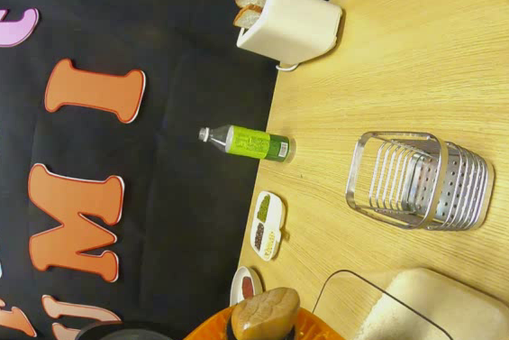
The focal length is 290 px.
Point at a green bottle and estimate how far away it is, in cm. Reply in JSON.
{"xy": [240, 141], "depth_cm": 57.5}
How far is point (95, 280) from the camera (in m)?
0.779
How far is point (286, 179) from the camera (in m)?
0.644
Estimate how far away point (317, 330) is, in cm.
10.8
